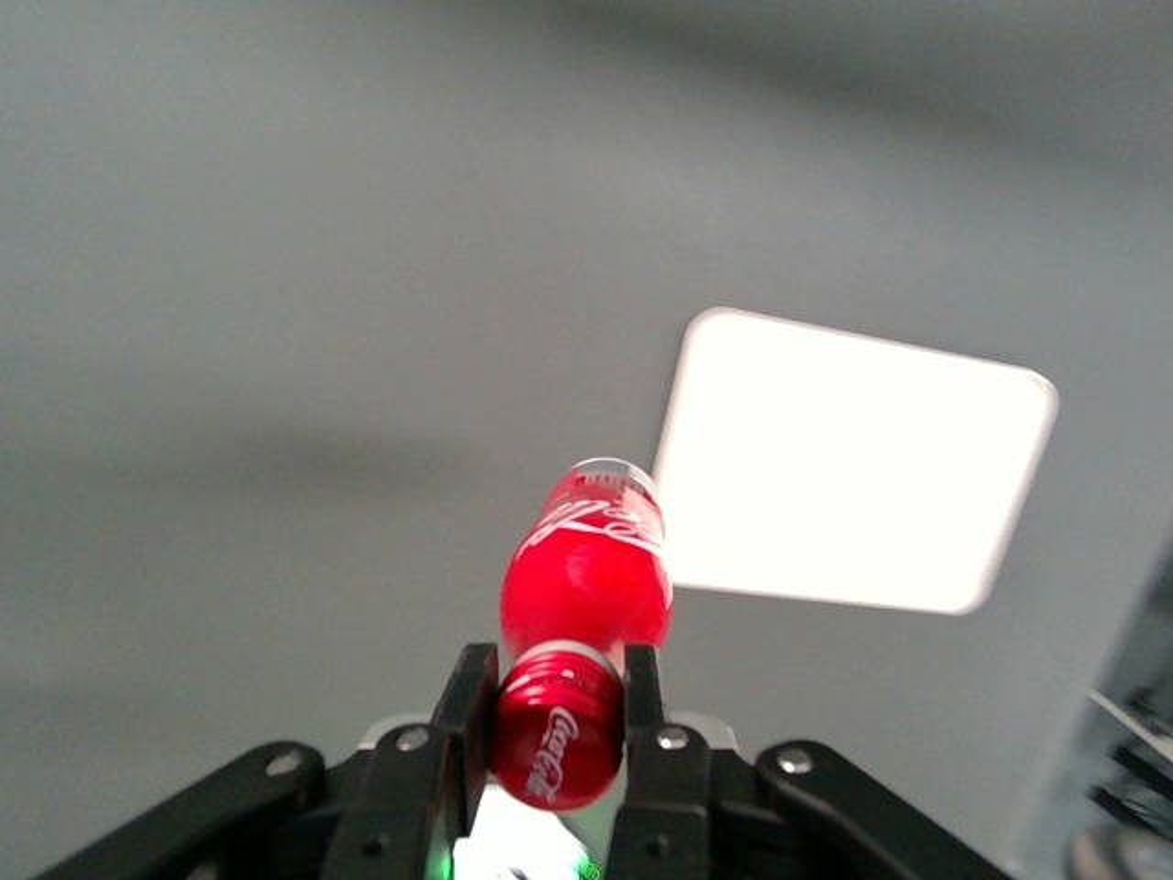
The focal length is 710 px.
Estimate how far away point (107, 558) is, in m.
0.563
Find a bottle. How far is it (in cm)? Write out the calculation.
Position in the image: (589, 587)
Opposite edges: (502, 628), (663, 640)
Size in pixels = √((663 − 502)² + (640 − 628)²) = 161 px
True size ≈ 4.3 cm
Distance = focal length × true size / size in pixels = 710 × 4.3 / 161 = 19.0 cm
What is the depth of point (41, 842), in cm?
62.4
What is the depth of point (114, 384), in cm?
52.6
